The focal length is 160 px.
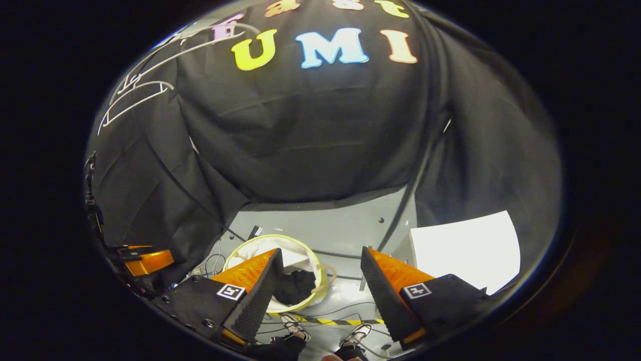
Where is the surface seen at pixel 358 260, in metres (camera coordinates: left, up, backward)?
(-0.212, -0.504, -0.823)

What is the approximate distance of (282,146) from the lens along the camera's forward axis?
36.23 inches

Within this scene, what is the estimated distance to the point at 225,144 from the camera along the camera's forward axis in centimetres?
89.9

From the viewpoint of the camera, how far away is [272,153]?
957mm

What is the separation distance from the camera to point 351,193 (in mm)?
1208

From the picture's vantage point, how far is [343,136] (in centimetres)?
86.1

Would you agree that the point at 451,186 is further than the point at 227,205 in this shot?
No

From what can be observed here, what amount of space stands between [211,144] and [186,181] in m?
0.349

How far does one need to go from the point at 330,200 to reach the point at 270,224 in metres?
0.514

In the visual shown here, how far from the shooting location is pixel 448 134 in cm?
72.3

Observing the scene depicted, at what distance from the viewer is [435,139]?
0.829 meters

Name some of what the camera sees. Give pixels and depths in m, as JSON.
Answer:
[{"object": "grey floor", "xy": [346, 225], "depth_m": 1.061}]

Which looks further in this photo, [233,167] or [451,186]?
[233,167]

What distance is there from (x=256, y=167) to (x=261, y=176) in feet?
0.317

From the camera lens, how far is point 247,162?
1.004m

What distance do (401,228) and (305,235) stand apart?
65.6cm

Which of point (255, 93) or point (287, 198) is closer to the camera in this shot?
point (255, 93)

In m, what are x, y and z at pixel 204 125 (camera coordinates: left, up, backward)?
(0.784, 0.446, -0.784)
